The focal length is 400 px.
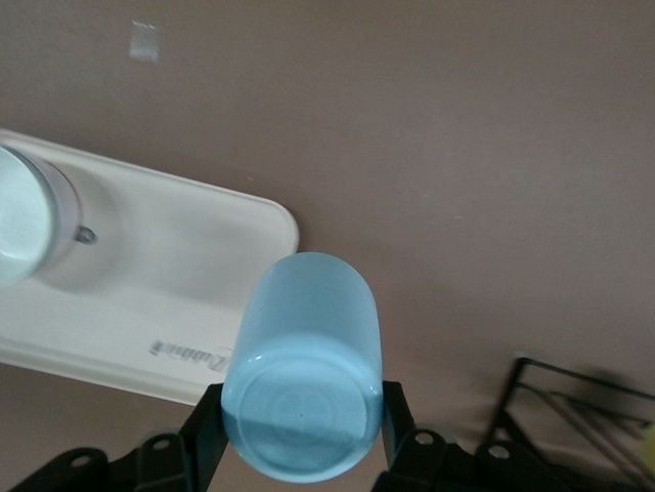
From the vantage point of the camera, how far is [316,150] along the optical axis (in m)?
0.365

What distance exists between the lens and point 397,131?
363mm

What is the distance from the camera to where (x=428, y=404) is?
41.3 cm

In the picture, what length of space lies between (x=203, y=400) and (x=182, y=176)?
0.271m

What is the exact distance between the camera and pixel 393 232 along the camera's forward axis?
0.380 meters

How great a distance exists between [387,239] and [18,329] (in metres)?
0.374

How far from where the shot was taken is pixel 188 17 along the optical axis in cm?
34.3

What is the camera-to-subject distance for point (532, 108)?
0.361 meters

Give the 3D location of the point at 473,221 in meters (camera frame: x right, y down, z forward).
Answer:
(0.137, -0.027, 0.379)

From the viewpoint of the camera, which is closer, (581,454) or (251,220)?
(251,220)

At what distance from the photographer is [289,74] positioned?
0.352m

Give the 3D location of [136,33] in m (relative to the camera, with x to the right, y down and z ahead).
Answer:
(-0.170, -0.190, 0.344)

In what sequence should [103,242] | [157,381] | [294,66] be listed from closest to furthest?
[294,66] → [103,242] → [157,381]

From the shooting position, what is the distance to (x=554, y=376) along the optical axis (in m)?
0.409

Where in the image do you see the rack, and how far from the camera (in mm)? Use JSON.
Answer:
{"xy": [573, 410], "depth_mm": 417}

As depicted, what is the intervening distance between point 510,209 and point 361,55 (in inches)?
7.81

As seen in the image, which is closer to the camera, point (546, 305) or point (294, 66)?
point (294, 66)

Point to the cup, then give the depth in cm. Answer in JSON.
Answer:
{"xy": [307, 347], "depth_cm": 13.0}

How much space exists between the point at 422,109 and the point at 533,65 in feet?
0.351
